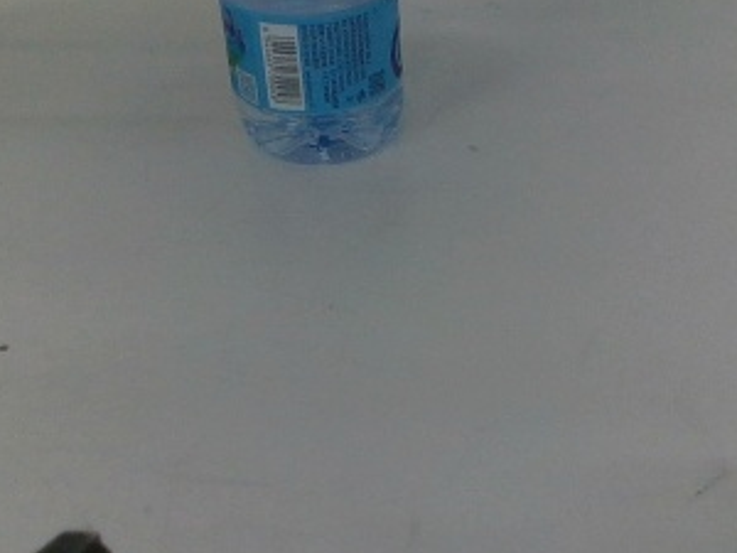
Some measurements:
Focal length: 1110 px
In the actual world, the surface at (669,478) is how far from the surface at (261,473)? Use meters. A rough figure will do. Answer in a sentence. A string stretched from the surface at (669,478) to the surface at (261,473) would measure 0.11 m.
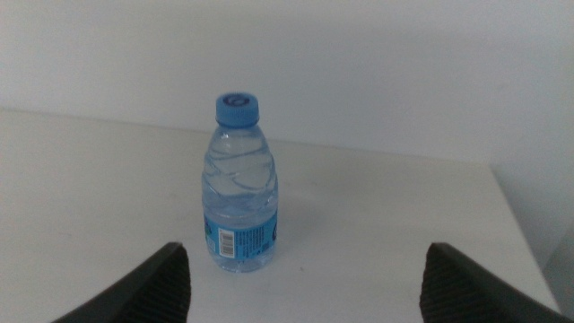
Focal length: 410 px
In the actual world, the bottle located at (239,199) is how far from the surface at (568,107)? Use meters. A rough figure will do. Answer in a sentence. A string stretched from the bottle located at (239,199) to the surface at (568,107) would measure 0.42 m.
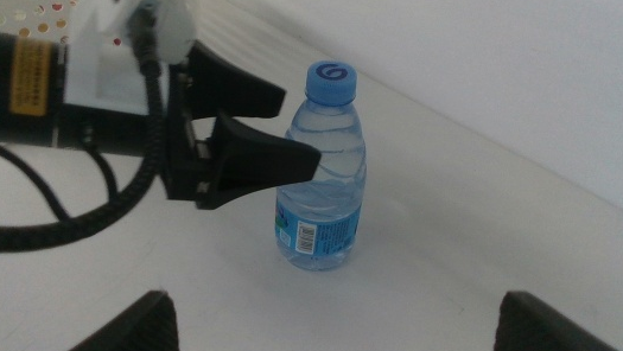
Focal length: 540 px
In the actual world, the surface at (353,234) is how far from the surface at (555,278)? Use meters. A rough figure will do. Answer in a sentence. A string stretched from the surface at (353,234) to the surface at (555,278) would measure 0.17 m.
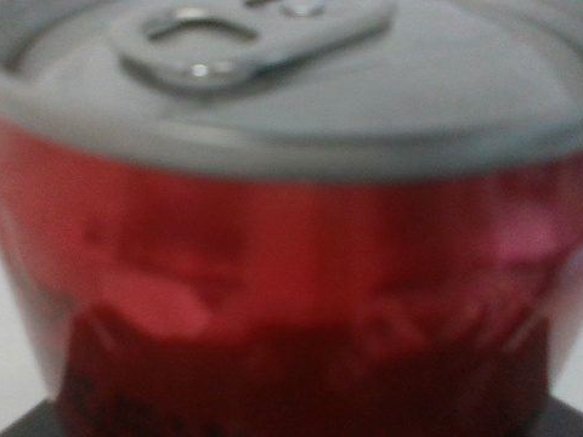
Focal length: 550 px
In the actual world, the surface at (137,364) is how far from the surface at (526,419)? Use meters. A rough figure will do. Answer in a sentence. A string stretched from the surface at (137,364) to the surface at (526,419) would measure 0.06 m.
